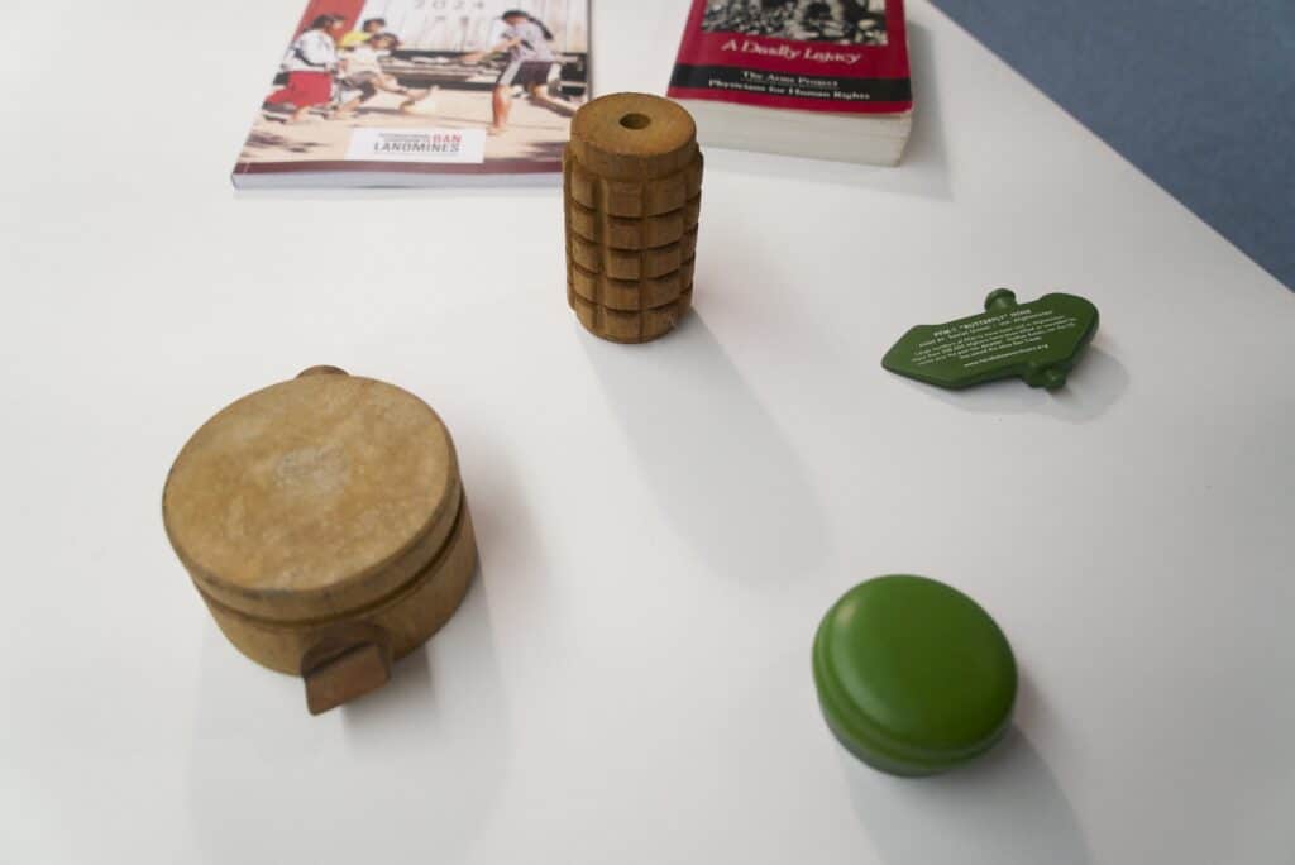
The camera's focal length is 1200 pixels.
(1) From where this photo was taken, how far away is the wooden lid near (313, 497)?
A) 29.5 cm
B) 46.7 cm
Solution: B
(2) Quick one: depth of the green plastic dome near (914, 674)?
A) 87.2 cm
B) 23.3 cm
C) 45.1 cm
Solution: C
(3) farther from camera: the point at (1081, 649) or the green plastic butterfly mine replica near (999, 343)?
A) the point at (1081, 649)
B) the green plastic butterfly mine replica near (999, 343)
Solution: B
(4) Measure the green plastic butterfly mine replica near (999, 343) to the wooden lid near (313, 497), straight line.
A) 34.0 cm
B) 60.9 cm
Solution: A
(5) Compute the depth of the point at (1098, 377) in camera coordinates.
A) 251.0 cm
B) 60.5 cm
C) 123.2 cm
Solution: B
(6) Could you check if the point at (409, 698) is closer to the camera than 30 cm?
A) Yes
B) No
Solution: B
